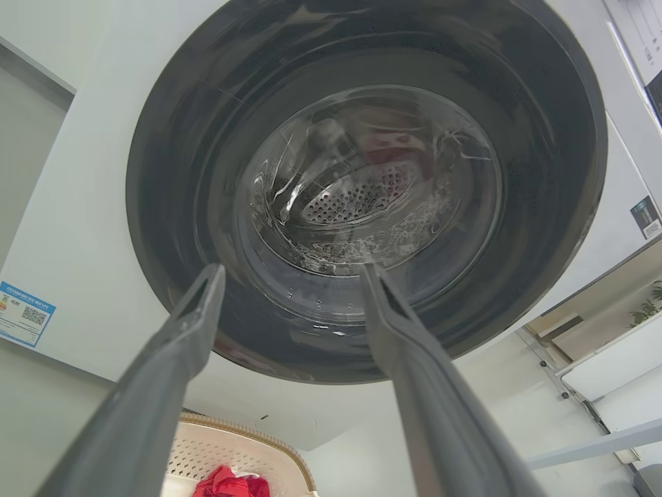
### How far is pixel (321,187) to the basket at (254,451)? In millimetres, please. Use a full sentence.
The vector from pixel (321,187) to the basket at (254,451) has a length of 413 mm.

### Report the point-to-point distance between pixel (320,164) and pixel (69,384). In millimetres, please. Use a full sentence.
Measured point to point, pixel (320,164) and pixel (69,384) are 476 mm apart.

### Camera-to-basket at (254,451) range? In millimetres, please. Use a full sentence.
In camera coordinates, the basket at (254,451) has a depth of 493 mm.

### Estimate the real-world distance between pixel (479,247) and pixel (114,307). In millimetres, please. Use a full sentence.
Measured in 3D, the distance from pixel (479,247) to pixel (114,307) is 476 mm.

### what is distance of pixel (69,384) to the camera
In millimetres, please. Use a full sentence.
Pixel (69,384) appears at a camera distance of 433 mm.

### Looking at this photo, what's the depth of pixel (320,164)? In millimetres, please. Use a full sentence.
In camera coordinates, pixel (320,164) has a depth of 375 mm.

